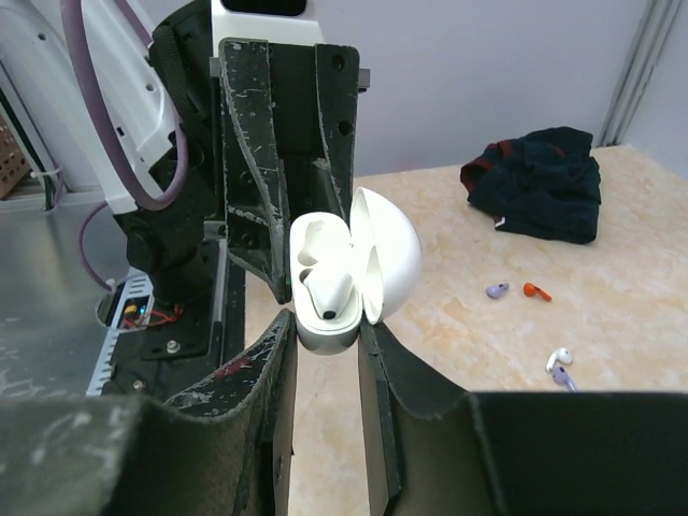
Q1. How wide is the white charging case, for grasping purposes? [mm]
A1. 41 millimeters

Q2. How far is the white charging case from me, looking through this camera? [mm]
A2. 119 millimeters

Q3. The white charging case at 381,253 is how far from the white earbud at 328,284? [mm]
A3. 18 millimeters

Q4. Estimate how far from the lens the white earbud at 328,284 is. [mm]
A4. 123 millimeters

